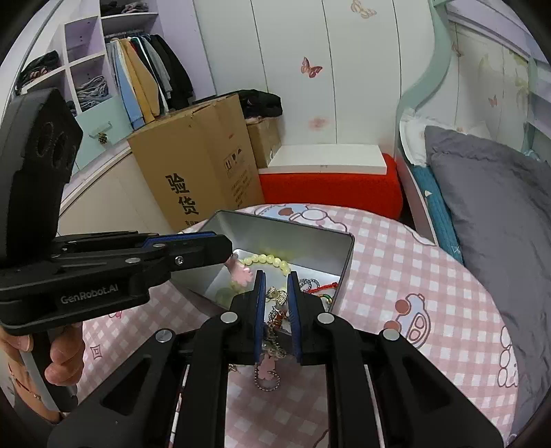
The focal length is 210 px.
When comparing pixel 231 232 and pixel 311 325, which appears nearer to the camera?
pixel 311 325

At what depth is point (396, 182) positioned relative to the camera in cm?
94.2

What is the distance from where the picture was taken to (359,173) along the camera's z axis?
99.7cm

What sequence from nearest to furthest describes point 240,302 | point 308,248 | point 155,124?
point 240,302, point 308,248, point 155,124

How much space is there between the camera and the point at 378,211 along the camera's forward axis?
1063 millimetres

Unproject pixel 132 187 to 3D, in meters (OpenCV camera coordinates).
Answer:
(-0.668, -0.172, 0.828)

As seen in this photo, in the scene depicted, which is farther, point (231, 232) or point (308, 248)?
point (231, 232)

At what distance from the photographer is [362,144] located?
1.179 meters

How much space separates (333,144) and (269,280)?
1193 mm

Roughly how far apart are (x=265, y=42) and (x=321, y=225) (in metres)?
1.212

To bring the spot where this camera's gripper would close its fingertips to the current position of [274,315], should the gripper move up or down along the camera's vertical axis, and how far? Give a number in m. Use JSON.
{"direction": "down", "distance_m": 0.049}

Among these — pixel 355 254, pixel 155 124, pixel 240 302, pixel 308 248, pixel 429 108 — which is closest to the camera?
pixel 240 302

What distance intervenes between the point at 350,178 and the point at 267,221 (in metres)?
0.912

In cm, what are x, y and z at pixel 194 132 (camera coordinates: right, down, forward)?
(-27.1, -30.8, 63.3)

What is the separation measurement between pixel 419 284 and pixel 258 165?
3.425 feet

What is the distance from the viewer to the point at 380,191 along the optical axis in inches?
38.88

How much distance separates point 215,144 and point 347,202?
0.726m

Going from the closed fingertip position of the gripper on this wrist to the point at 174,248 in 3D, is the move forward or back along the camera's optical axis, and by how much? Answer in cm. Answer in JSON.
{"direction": "back", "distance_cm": 2.6}

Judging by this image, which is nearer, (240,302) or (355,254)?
(240,302)

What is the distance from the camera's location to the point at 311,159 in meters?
1.104

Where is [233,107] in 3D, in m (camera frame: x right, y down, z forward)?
(-0.175, -0.496, 0.796)

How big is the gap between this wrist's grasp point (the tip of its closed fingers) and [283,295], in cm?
8.4

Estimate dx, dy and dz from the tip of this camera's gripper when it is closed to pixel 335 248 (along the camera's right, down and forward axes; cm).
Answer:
(5.3, -1.6, 5.4)

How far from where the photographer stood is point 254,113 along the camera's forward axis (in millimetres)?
975

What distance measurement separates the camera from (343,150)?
3.744 ft

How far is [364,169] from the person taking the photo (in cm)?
98.3

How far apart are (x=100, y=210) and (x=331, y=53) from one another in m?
1.368
